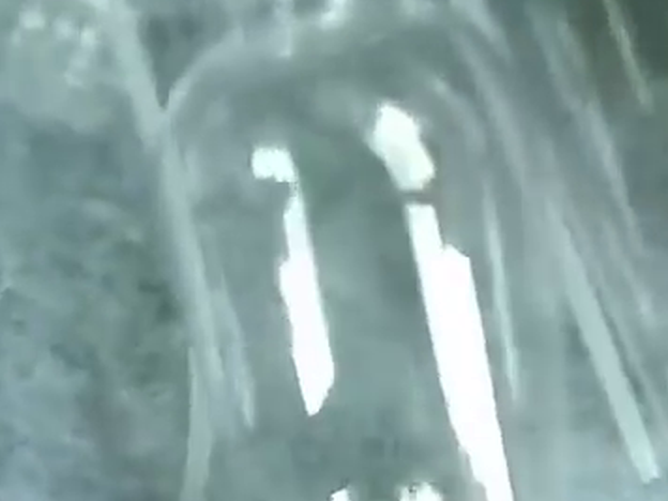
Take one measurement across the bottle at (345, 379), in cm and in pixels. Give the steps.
Physical span ≈ 5.2 cm
Opposite edges: (202, 386), (562, 369)
Span in the image = √((562 − 202)² + (386 − 369)²) = 360 px
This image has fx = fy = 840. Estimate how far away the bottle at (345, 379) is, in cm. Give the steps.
Distance = focal length × physical span ÷ span in the image = 840 × 5.2 ÷ 360 = 12.1 cm
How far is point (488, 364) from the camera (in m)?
0.12
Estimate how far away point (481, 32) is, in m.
0.11
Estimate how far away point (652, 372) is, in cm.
12.3
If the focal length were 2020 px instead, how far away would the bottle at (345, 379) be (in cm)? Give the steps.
Distance = focal length × physical span ÷ span in the image = 2020 × 5.2 ÷ 360 = 29.2 cm
